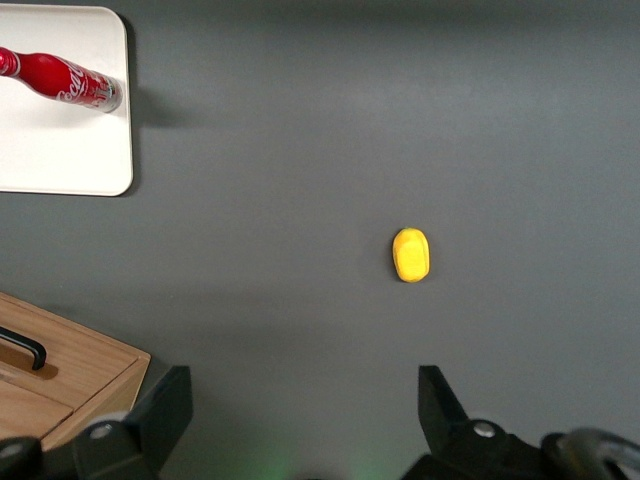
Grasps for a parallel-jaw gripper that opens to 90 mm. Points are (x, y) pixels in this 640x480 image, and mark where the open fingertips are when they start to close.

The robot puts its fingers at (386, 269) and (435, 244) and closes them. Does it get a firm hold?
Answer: Yes

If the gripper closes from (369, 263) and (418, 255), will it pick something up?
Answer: No

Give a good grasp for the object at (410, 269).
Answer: [[385, 254], [432, 252]]

